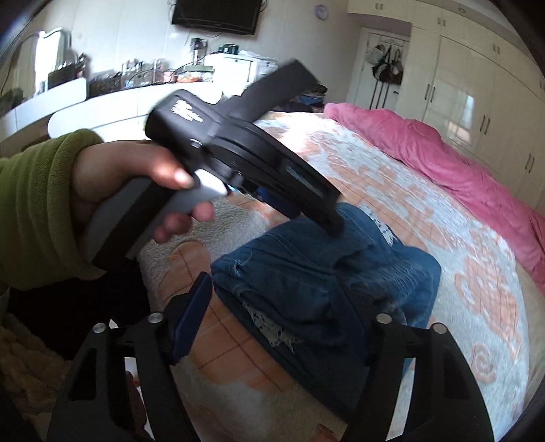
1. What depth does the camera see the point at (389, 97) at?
2.410 m
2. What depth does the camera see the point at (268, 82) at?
0.117 m
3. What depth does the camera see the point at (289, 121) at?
0.739 m
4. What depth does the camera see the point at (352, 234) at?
0.198 m
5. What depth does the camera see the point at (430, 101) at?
1.619 m
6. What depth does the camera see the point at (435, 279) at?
0.193 m
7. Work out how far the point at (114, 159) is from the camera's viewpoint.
0.094 m
